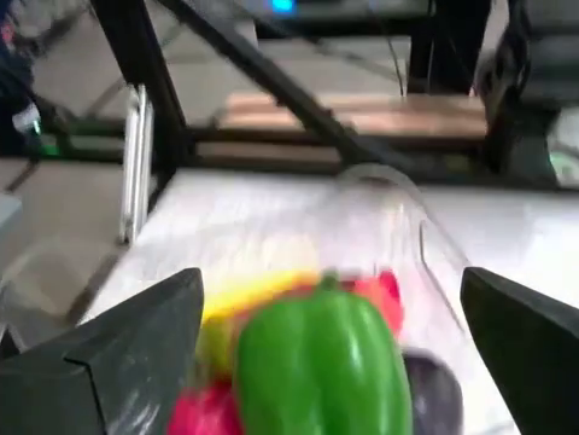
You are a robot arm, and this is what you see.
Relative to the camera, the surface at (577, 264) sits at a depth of 28.7 cm.
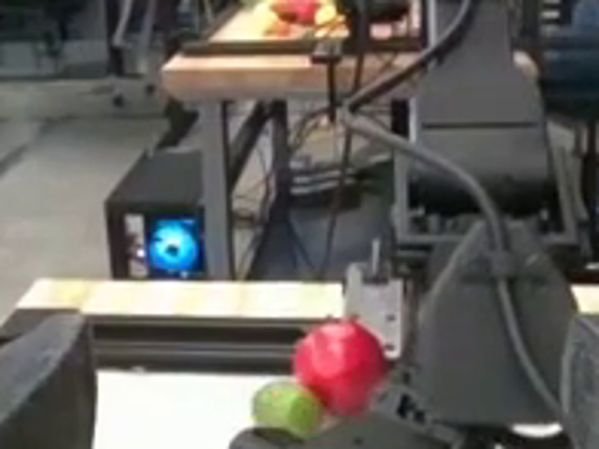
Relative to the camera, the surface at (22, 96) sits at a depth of 483.0 cm.
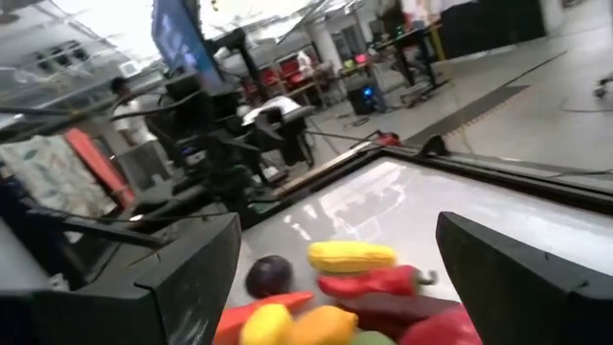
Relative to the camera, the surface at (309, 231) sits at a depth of 56.3 cm.
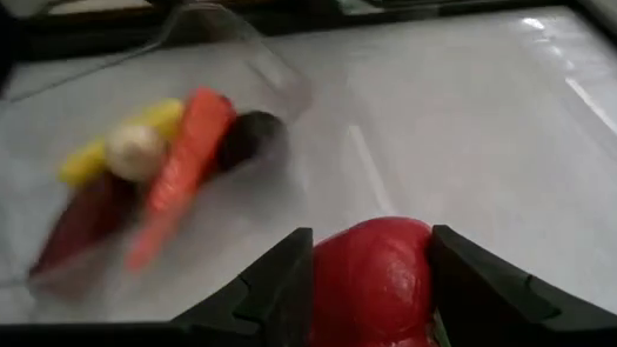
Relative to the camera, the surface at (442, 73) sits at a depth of 41.8 cm.
